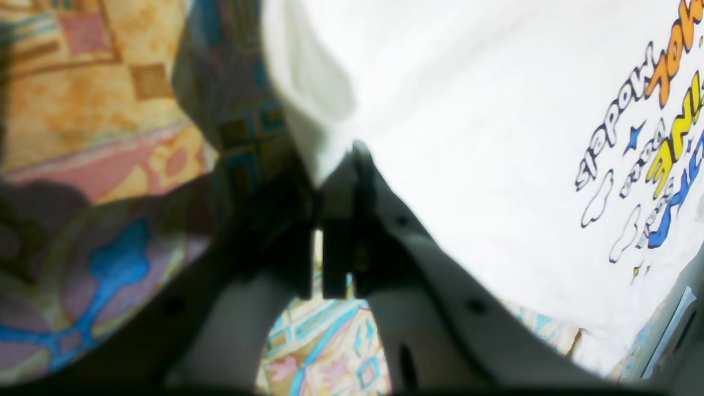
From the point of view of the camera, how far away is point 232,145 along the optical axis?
0.097 meters

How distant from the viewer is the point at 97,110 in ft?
0.250

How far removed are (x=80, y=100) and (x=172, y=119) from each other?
0.018 m

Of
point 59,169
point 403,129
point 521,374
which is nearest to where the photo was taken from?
point 521,374

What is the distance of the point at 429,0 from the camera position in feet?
0.383

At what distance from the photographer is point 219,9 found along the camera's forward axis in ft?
0.276

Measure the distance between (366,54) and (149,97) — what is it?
0.060m

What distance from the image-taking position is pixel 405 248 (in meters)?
0.078

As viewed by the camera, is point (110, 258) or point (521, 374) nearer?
point (521, 374)

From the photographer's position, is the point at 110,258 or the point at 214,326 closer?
the point at 214,326

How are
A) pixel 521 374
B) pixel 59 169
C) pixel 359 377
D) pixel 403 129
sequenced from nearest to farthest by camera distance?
pixel 521 374
pixel 59 169
pixel 403 129
pixel 359 377

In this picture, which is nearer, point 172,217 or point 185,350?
point 185,350

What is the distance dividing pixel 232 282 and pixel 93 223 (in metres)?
0.041

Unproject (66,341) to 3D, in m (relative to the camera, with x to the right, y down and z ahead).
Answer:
(-0.069, 0.035, 0.087)

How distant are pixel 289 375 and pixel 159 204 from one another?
8.6 centimetres

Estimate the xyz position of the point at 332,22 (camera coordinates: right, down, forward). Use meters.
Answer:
(-0.005, -0.047, 0.098)

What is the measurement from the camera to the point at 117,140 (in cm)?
8.0

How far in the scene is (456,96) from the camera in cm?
14.0

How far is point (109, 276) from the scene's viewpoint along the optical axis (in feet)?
0.289

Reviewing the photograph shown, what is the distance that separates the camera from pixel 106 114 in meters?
0.077

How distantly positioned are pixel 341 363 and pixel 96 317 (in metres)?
0.099

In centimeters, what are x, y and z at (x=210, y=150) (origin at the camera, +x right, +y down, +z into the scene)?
(-3.7, -1.2, 9.4)
